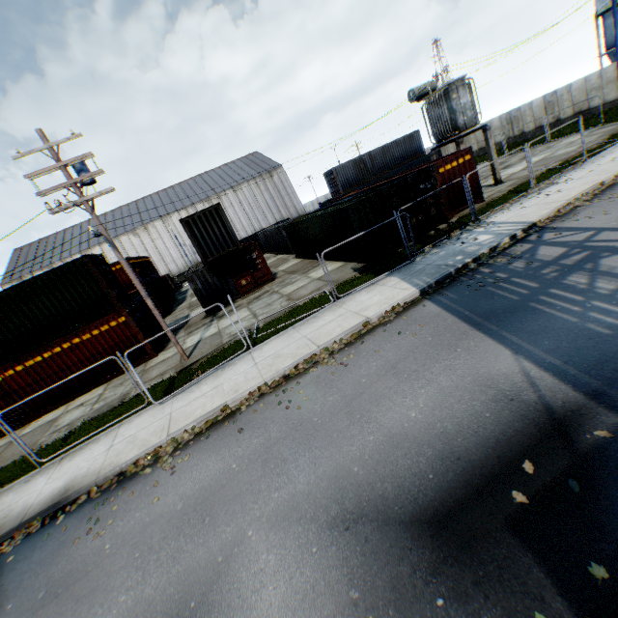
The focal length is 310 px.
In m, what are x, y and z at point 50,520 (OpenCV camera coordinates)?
(-6.22, 5.10, 7.44)

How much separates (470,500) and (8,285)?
207ft

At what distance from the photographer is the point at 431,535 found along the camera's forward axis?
3799 millimetres

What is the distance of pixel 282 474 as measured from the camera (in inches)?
224

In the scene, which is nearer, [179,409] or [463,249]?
[179,409]

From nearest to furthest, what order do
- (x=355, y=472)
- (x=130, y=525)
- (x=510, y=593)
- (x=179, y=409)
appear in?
(x=510, y=593)
(x=355, y=472)
(x=130, y=525)
(x=179, y=409)

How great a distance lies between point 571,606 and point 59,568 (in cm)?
813

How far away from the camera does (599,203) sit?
10.8 metres

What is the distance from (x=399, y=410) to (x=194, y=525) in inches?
166

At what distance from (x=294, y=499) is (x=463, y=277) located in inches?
326

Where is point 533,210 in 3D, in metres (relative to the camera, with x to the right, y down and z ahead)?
(9.01, -3.97, 12.40)

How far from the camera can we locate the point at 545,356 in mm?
5590

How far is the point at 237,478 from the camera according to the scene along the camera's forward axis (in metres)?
6.09

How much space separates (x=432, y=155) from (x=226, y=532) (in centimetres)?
2226

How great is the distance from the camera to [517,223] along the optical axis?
38.7ft

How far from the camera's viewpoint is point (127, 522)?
20.5 feet

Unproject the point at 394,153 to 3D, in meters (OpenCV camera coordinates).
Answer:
(9.88, -18.03, 35.72)

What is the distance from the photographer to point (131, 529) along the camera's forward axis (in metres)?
6.04

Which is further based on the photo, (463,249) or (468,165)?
(468,165)

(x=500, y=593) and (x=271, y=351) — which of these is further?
(x=271, y=351)

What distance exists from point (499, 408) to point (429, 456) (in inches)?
55.8

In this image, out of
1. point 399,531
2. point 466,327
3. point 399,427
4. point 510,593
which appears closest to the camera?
point 510,593

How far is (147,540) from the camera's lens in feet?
18.5
